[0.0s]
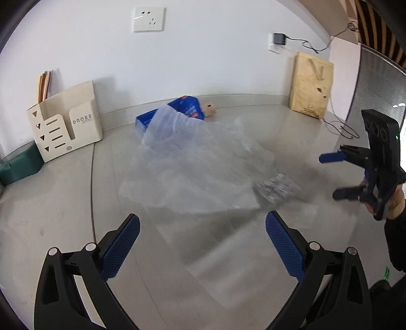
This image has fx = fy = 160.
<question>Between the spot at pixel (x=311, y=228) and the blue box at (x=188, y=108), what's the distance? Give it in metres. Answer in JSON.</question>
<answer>{"result_m": 0.330}</answer>
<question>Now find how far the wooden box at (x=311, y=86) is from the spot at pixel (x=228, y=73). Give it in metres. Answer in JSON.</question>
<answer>{"result_m": 0.468}</answer>
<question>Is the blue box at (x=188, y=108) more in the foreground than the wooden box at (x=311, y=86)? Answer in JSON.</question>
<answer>{"result": true}</answer>
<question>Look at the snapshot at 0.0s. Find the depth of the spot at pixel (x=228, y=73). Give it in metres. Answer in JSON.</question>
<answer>{"result_m": 0.530}</answer>
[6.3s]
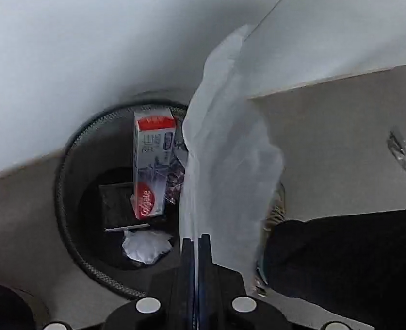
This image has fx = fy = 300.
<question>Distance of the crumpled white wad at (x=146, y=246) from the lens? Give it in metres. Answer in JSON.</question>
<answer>{"result_m": 0.526}</answer>
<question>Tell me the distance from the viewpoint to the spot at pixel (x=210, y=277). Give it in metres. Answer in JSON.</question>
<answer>{"result_m": 0.094}</answer>
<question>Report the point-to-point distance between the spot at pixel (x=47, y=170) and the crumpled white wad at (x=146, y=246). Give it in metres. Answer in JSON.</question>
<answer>{"result_m": 0.241}</answer>
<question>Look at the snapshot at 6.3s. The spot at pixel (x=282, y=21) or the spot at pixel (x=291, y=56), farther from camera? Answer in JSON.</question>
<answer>{"result": "spot at pixel (x=291, y=56)"}</answer>
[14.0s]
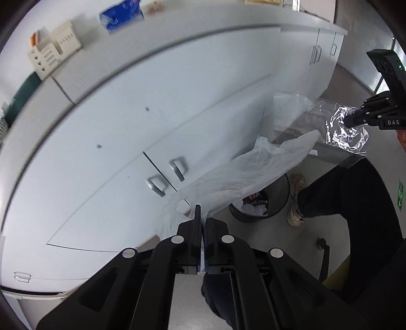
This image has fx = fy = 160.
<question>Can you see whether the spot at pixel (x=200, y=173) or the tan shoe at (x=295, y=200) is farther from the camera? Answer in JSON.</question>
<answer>{"result": "tan shoe at (x=295, y=200)"}</answer>
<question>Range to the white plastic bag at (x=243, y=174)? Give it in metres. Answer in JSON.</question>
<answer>{"result_m": 0.190}</answer>
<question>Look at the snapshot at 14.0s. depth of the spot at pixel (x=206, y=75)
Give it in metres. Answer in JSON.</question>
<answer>{"result_m": 0.235}</answer>
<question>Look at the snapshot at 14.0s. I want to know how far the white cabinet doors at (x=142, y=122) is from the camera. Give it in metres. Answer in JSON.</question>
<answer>{"result_m": 0.229}</answer>
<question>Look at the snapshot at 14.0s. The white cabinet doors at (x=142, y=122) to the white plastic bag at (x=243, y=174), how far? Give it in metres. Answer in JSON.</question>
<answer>{"result_m": 0.172}</answer>
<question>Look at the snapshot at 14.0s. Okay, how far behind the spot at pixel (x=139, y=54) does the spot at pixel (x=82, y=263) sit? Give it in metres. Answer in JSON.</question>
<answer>{"result_m": 0.272}</answer>
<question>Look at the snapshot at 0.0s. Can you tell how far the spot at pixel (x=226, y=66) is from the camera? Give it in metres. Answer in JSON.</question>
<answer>{"result_m": 0.507}</answer>
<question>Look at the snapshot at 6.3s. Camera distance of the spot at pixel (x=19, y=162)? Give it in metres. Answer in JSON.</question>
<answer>{"result_m": 0.452}</answer>
